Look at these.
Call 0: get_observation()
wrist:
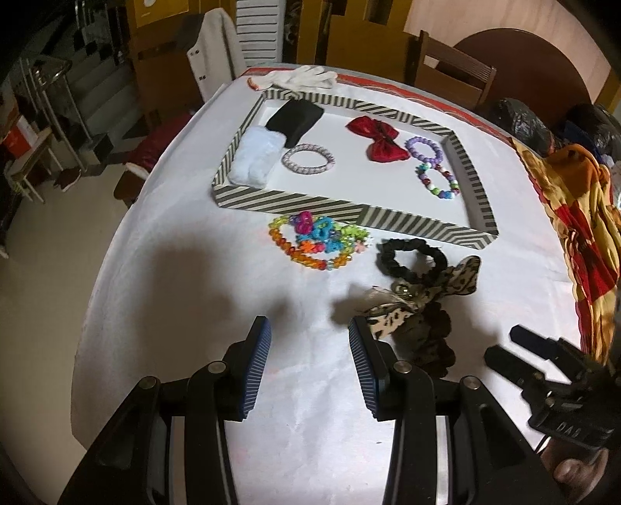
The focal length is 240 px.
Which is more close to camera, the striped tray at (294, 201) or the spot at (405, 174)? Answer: The striped tray at (294, 201)
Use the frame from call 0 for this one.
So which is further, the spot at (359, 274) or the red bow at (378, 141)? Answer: The red bow at (378, 141)
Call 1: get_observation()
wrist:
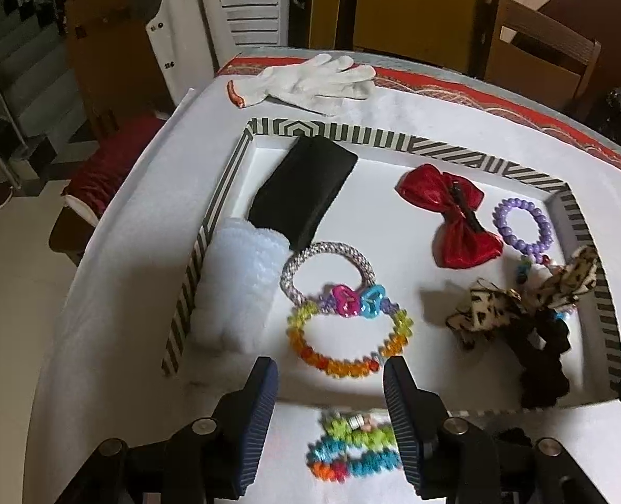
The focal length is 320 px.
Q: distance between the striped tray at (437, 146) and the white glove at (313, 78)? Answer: 20.1 centimeters
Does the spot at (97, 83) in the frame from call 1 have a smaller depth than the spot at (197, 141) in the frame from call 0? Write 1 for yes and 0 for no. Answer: 0
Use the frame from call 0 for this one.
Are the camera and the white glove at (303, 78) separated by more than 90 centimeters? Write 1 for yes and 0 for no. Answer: 0
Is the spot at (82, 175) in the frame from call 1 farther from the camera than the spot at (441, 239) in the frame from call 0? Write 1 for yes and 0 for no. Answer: 1
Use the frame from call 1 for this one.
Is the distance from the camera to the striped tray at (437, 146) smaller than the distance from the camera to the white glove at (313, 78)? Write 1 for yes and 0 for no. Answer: 1
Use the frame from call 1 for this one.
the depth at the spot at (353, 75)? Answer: 39.0 centimeters
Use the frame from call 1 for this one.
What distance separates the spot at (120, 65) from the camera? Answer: 69.0 centimeters
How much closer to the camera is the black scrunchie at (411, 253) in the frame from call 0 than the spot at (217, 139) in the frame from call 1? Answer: 7.5 centimeters
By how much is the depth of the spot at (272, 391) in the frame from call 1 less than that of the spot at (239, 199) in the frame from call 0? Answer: 11.9 centimeters
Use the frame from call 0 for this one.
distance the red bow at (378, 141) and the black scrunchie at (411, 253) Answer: 17.3 centimeters
